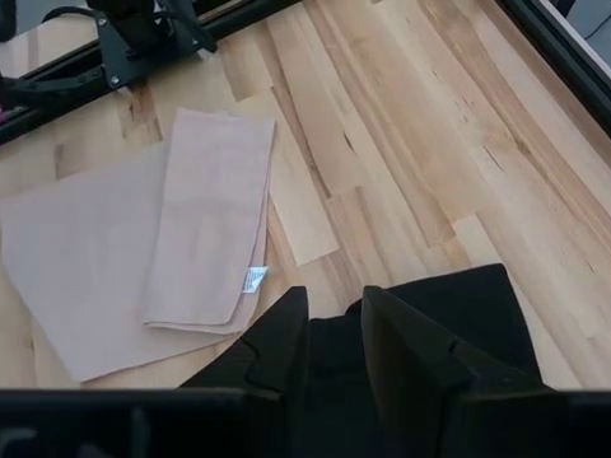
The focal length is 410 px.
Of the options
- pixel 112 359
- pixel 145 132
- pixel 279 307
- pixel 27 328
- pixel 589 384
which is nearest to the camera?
pixel 279 307

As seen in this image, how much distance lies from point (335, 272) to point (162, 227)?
0.179m

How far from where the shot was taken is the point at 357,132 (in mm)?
411

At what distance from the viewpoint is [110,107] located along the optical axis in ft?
1.635

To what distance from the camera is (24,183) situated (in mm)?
483

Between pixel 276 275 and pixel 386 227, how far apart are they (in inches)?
4.25

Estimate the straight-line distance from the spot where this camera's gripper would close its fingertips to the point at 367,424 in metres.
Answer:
0.227

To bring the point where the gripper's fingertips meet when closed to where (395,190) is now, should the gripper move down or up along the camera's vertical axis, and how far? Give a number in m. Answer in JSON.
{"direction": "up", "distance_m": 0.055}

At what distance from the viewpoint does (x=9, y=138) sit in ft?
1.690

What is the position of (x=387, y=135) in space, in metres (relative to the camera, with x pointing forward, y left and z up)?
(0.403, -0.080, 0.091)

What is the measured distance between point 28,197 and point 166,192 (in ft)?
0.583

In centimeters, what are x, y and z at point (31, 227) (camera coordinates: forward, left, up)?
(44.8, 30.1, 0.2)

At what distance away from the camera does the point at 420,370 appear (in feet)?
0.238

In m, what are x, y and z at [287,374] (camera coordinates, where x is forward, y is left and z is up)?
(0.064, 0.003, -0.023)

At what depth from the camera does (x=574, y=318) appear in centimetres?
31.2

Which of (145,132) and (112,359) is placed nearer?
(112,359)

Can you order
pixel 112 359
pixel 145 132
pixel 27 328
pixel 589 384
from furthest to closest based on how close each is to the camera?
pixel 145 132, pixel 27 328, pixel 112 359, pixel 589 384

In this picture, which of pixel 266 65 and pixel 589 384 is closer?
pixel 589 384

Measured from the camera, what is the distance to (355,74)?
1.434ft

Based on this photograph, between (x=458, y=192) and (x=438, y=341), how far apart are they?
1.042ft

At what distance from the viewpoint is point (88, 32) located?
1.840ft

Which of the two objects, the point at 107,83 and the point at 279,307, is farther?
the point at 107,83

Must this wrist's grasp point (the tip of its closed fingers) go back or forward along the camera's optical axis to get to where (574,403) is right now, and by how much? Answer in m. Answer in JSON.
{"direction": "back", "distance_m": 0.070}

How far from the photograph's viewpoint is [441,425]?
0.216ft

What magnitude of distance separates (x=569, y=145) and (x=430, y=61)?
15.5cm

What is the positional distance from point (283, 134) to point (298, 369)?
37.3 cm

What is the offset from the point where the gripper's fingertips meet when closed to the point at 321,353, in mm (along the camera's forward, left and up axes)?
(207, -2, -76)
